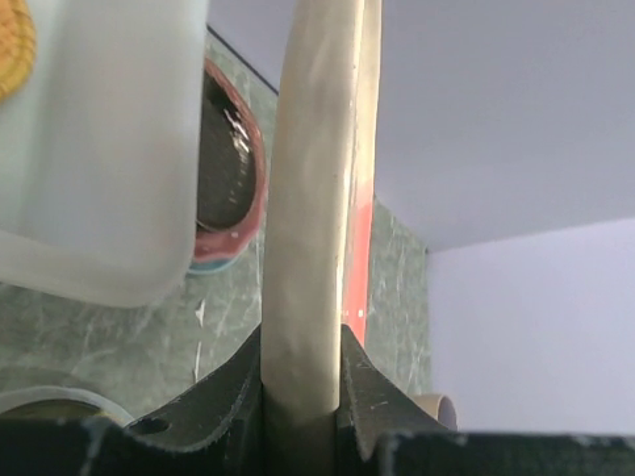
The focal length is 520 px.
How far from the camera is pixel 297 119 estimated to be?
96 mm

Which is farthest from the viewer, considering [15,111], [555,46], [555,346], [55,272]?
[555,346]

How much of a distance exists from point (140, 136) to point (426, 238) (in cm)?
77.6

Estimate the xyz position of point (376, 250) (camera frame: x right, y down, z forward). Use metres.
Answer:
(0.095, 0.021, 0.822)

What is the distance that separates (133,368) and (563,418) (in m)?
0.74

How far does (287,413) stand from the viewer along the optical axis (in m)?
0.09

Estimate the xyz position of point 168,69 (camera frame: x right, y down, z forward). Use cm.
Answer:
(-8.9, -10.0, 31.5)

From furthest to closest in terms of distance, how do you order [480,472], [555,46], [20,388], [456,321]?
[456,321] → [555,46] → [20,388] → [480,472]

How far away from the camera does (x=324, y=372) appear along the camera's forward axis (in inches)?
3.63

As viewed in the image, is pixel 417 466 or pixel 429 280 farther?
pixel 429 280

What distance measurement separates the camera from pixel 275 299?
0.312 feet

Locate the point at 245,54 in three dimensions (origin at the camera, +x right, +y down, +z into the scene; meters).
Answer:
(-0.082, -0.208, 0.600)

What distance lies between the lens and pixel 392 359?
2.626 ft

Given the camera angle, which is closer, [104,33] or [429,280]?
[104,33]

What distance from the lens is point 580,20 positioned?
0.51m

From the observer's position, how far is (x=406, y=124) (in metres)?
0.70

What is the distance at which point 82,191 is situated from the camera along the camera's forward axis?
0.33 meters

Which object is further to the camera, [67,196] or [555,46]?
[555,46]

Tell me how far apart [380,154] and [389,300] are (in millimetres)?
235

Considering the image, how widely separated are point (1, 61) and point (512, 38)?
464mm

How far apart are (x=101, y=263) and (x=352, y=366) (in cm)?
16.9

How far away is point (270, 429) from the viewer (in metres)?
0.09

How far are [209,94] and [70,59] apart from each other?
126 mm
